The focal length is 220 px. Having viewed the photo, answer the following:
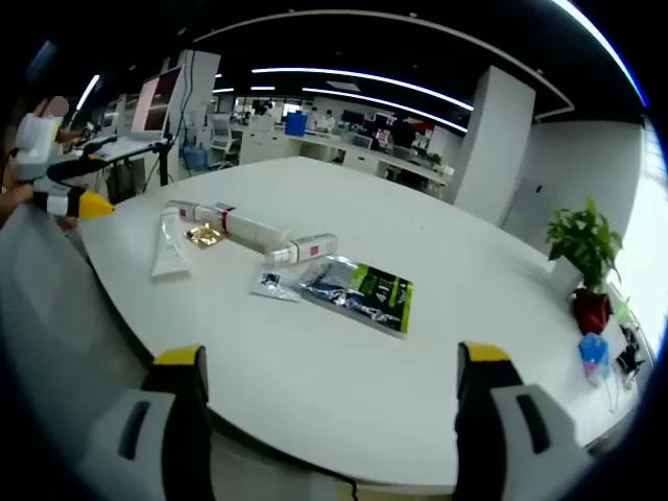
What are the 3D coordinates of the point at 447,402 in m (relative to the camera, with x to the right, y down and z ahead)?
(0.121, 0.162, 0.165)

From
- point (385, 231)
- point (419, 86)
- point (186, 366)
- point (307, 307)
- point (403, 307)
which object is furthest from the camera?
point (419, 86)

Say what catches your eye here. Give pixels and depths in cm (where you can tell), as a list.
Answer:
- white squeeze tube (167, 245): 25.4 cm
- red band (224, 220)
- crumpled gold wrapper (206, 235): 33.4 cm
- small silver sachet (273, 282): 27.9 cm
- white table (313, 386): 17.0 cm
- potted plant (585, 251)

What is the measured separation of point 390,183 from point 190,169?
3.237 metres

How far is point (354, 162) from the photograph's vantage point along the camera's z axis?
2.308 metres

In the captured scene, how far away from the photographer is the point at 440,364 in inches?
8.24

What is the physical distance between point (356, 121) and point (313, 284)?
5.456 metres

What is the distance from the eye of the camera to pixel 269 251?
1.006 feet

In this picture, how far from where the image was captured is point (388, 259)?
0.394 metres

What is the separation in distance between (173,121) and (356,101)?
166.05 inches

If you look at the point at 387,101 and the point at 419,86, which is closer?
the point at 419,86

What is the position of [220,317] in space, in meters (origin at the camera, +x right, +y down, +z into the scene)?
(-0.122, 0.075, 0.210)

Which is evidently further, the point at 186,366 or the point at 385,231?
the point at 385,231

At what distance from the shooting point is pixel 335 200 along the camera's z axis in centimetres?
61.4

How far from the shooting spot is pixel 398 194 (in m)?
0.877

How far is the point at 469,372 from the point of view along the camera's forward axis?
67 mm

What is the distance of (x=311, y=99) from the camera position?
15.424ft

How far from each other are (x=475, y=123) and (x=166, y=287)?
9.954 feet
